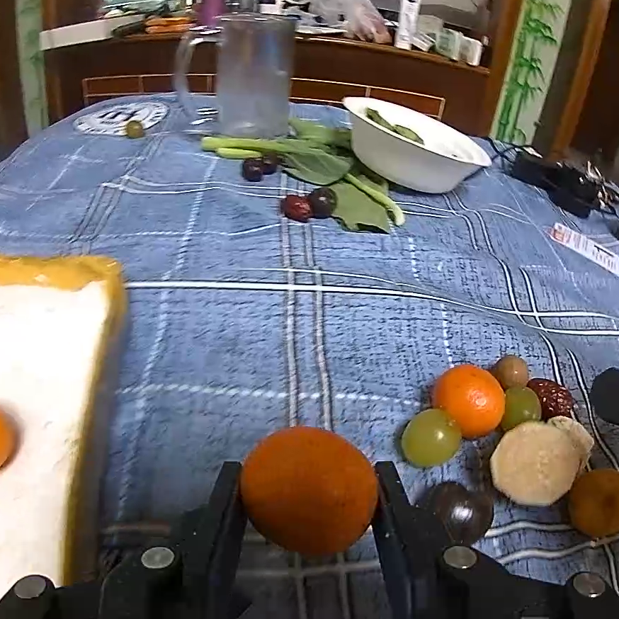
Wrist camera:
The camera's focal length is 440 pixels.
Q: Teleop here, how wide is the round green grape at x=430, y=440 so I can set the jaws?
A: 0.025 meters
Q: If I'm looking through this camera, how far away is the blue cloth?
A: 0.234 meters
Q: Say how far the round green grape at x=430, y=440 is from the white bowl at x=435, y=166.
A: 0.269 meters
